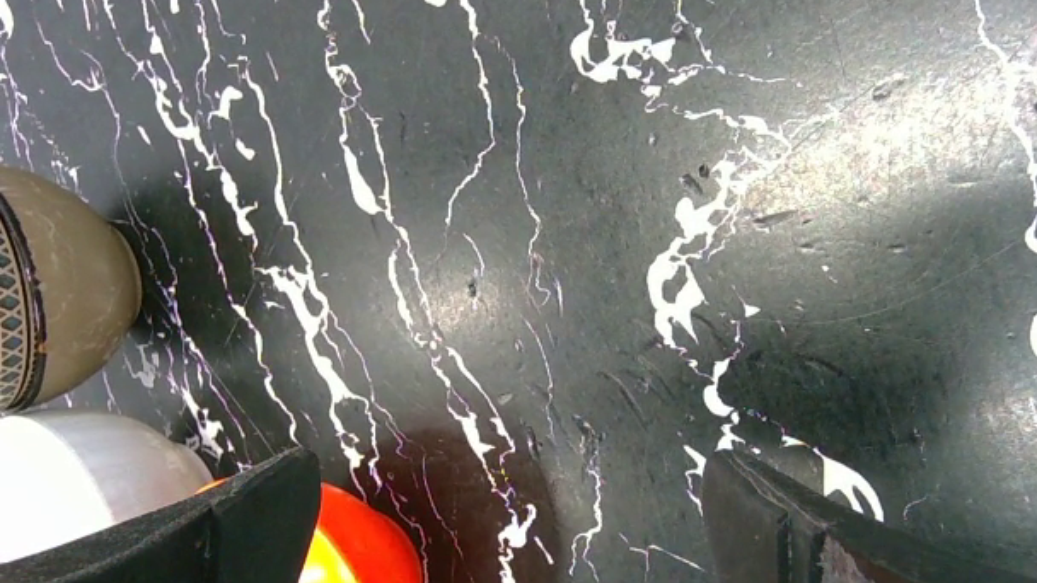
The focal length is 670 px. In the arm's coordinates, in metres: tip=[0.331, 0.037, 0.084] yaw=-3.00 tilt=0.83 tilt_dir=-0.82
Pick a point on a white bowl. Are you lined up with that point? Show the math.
White bowl: at (81, 473)
Going straight down, the gripper lands at: (636, 395)
Offset right in the image: about -0.209 m
Offset up in the image: about -0.046 m
Image right, in the arm's axes = (cos(yaw), sin(yaw)) = (cos(-3.00), sin(-3.00)) = (-0.990, -0.141)
Image up, in the arm's axes = (-sin(yaw), cos(yaw)) = (0.141, -0.990)
Move = offset right * image right + offset up * image up = -0.209 * (-0.990, -0.141) + (-0.046) * (0.141, -0.990) = (0.200, 0.075) m
Goal = tip + move = (0.331, 0.037) + (0.200, 0.075) = (0.531, 0.112) m
Length of the move = sqrt(0.200^2 + 0.075^2) = 0.214 m
Lined up (within 0.02 m)? 0.214 >= 0.02, so no
